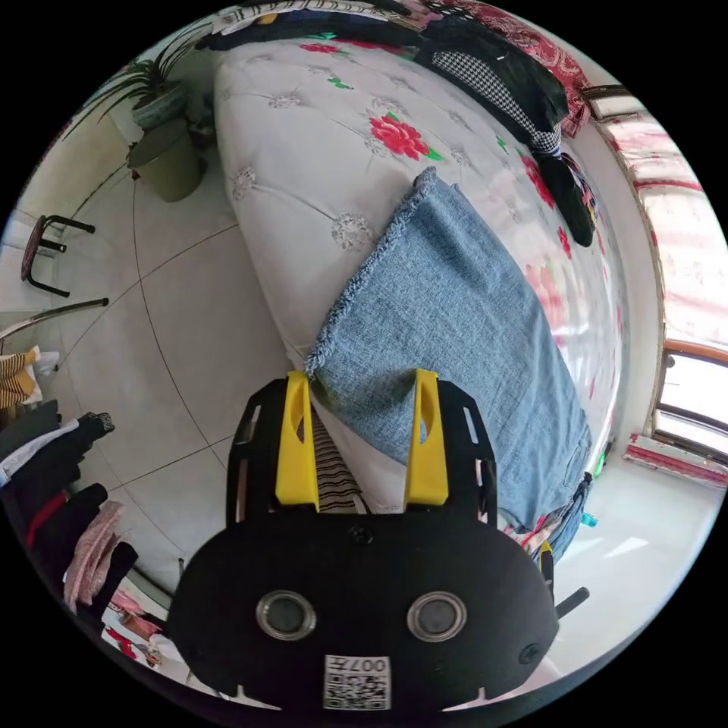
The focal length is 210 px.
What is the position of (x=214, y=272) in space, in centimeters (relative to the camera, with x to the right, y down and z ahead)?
(-71.5, -46.0, 80.0)

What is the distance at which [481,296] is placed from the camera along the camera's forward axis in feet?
0.699

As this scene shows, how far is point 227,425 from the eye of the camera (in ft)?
3.078

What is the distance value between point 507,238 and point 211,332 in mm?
1127

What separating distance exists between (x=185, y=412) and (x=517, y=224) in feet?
4.589

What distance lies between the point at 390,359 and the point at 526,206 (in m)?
0.425

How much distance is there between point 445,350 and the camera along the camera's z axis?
20.1 centimetres

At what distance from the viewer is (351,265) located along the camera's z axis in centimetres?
16.8

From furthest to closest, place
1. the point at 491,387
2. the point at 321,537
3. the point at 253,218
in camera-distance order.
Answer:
the point at 491,387, the point at 253,218, the point at 321,537

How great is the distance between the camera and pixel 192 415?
0.864 meters

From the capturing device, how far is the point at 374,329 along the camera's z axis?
17.2cm

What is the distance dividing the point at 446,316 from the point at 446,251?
2.67 inches

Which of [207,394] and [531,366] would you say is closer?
[531,366]

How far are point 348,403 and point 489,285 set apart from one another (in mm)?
204

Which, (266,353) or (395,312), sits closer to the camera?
(395,312)

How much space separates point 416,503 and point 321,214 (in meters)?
0.208

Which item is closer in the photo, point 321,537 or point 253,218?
point 321,537

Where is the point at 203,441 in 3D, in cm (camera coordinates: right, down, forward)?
(-86.3, 38.3, 90.1)

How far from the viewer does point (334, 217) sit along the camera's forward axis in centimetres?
15.6

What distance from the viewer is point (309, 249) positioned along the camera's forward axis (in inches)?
6.23

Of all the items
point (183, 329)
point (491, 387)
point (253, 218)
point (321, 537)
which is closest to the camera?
point (321, 537)

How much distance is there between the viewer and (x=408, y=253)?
17.5cm

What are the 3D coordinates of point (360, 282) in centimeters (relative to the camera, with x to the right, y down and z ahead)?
(-0.4, -7.0, 16.3)
